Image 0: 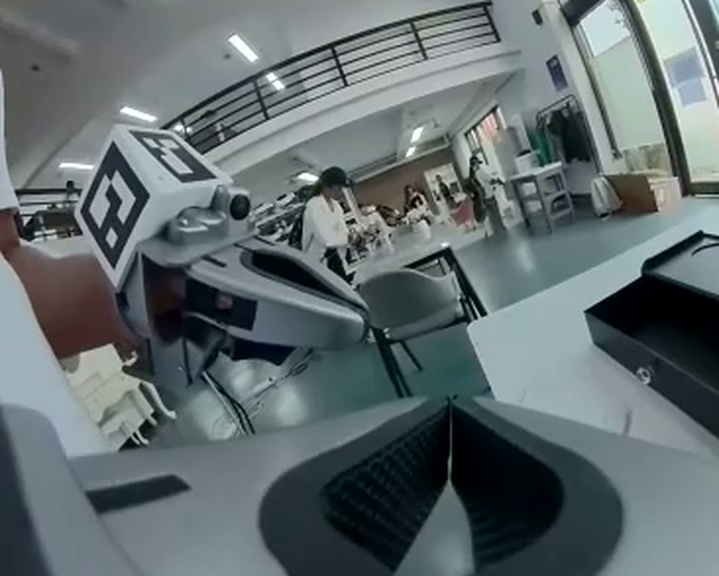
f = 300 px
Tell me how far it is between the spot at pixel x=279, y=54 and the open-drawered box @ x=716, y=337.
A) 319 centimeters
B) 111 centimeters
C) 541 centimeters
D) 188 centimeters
C) 541 centimeters
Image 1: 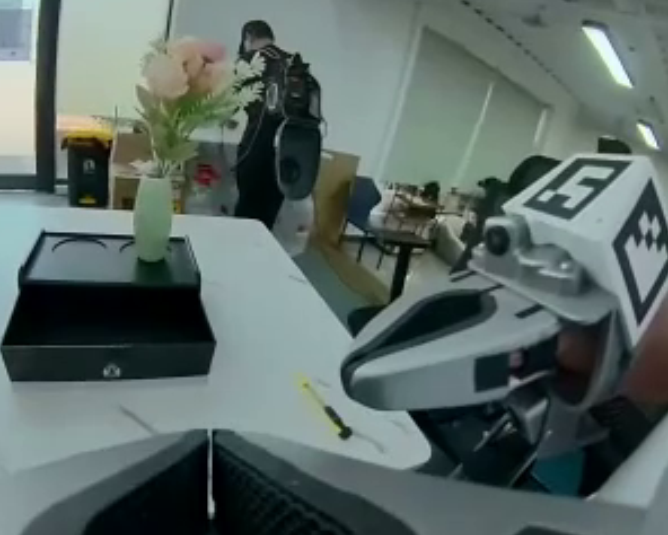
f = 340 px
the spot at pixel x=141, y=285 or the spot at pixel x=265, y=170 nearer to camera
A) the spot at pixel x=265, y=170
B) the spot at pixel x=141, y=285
B) the spot at pixel x=141, y=285
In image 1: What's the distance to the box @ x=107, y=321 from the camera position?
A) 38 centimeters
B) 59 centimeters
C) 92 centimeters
A) 38 centimeters
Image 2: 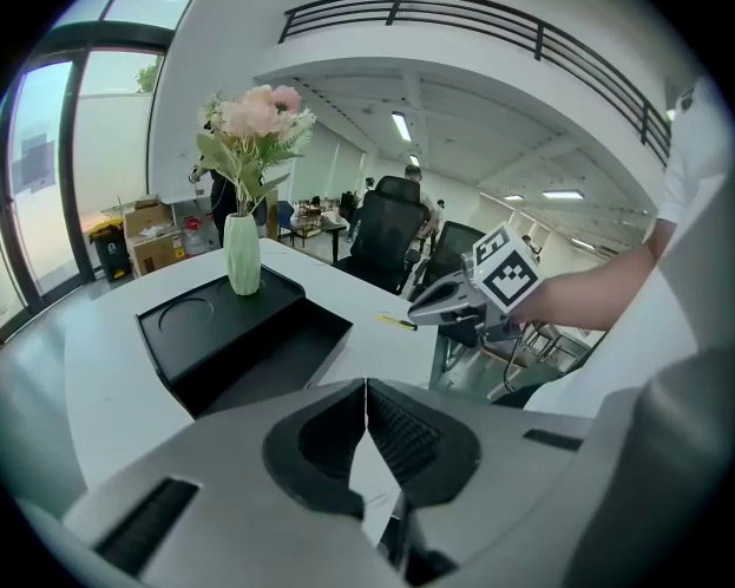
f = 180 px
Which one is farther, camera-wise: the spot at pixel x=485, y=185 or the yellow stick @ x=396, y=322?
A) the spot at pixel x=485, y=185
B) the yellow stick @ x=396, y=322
A) the spot at pixel x=485, y=185
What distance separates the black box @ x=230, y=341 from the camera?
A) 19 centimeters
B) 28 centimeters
A) 19 centimeters
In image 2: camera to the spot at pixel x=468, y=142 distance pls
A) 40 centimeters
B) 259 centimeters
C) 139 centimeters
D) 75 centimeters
B) 259 centimeters
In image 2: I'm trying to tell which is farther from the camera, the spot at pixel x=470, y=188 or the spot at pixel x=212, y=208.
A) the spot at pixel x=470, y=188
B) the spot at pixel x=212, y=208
A) the spot at pixel x=470, y=188
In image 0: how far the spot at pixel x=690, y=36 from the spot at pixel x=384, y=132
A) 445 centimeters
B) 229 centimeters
A) 445 centimeters
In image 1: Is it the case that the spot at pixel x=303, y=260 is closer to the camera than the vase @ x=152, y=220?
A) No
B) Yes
A) No
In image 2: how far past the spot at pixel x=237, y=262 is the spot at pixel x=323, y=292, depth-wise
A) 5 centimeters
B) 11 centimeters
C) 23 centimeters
C) 23 centimeters
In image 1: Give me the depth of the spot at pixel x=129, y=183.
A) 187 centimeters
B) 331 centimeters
A) 187 centimeters
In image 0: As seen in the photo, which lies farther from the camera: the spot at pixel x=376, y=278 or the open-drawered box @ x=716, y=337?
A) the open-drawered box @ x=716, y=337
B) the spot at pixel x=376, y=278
B) the spot at pixel x=376, y=278
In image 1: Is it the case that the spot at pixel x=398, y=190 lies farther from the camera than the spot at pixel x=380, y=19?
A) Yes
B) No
A) Yes
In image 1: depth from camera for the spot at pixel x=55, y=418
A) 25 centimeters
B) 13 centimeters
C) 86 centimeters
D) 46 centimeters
A) 25 centimeters
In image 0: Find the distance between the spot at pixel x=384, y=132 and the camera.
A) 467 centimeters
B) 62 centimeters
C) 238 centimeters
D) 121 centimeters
A) 467 centimeters
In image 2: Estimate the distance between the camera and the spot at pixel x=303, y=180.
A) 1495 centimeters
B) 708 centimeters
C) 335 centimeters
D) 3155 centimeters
C) 335 centimeters
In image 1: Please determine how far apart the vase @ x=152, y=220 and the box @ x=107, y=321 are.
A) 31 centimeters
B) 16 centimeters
B) 16 centimeters
